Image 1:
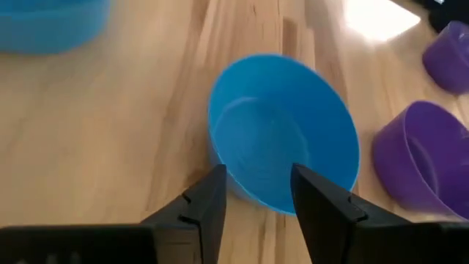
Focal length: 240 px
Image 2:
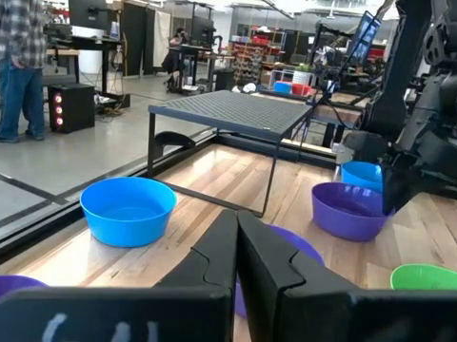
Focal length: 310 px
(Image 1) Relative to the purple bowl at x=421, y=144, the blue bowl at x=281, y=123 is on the left in the image.
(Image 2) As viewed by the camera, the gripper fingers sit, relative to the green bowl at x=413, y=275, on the left.
